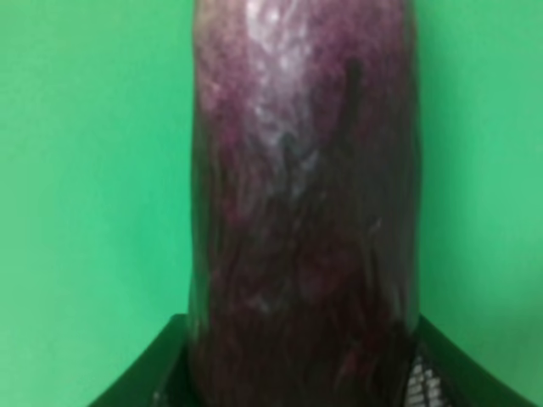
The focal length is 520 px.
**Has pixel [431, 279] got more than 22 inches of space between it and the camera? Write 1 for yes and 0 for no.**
0

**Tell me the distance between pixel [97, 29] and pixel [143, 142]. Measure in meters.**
~0.047 meters

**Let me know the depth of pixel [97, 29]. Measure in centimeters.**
~20.7 centimeters

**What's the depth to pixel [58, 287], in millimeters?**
~228 millimeters

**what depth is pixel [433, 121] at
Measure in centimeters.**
~22.3 centimeters

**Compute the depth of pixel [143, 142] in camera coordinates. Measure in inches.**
~8.6 inches

